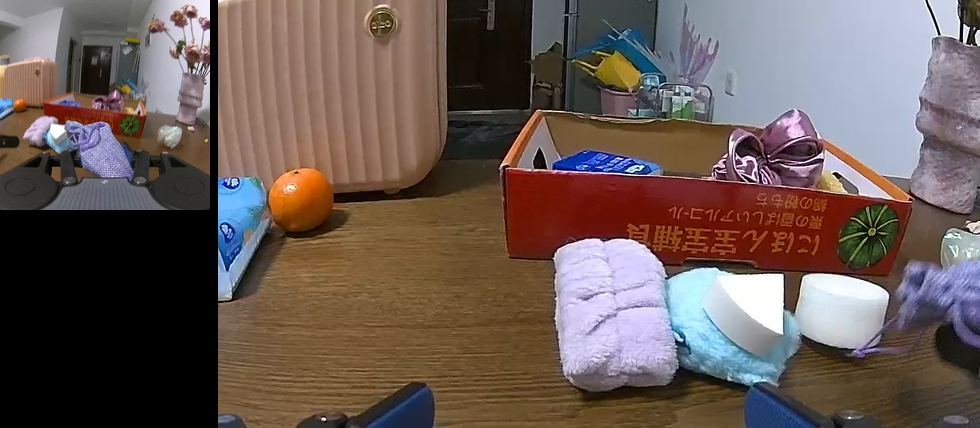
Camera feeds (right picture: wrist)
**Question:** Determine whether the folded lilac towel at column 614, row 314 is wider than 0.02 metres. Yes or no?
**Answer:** yes

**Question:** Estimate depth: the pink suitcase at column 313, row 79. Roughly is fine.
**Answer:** 0.38 metres

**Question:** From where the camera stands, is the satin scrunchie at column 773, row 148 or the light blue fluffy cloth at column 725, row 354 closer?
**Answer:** the light blue fluffy cloth

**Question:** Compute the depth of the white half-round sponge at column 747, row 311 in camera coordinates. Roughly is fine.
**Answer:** 0.22 metres

